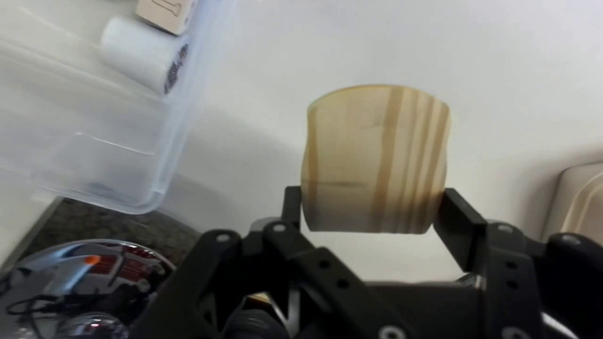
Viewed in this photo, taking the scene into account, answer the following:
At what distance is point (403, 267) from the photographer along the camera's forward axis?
1.385ft

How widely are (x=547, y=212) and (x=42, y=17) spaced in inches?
20.26

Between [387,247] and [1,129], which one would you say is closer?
[1,129]

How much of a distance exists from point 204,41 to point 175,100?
6.0 centimetres

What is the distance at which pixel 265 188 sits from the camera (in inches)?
13.68

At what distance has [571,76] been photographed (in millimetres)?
315

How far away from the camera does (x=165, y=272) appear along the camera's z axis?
32.1 centimetres

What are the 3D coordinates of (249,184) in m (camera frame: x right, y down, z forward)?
(-0.055, 0.013, 0.344)

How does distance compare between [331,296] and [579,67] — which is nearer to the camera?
[331,296]

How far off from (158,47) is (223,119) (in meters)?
0.086

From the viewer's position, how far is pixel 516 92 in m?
0.319

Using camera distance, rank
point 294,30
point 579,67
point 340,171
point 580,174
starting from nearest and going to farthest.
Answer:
point 340,171 < point 294,30 < point 579,67 < point 580,174

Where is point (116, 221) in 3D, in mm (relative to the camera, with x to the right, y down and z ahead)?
(-178, 48, 328)

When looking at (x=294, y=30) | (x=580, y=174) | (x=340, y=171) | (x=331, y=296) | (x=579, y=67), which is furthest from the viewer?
(x=580, y=174)

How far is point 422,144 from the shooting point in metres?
0.140

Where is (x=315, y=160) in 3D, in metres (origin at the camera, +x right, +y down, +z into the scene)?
(0.004, -0.004, 0.146)

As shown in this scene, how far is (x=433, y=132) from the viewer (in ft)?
0.454

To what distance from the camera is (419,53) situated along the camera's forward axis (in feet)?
0.964

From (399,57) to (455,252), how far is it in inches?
7.94

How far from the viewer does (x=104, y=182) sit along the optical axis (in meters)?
0.330

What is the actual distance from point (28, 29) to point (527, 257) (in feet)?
1.125

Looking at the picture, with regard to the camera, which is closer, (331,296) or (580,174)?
(331,296)

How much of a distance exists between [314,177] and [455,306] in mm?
77
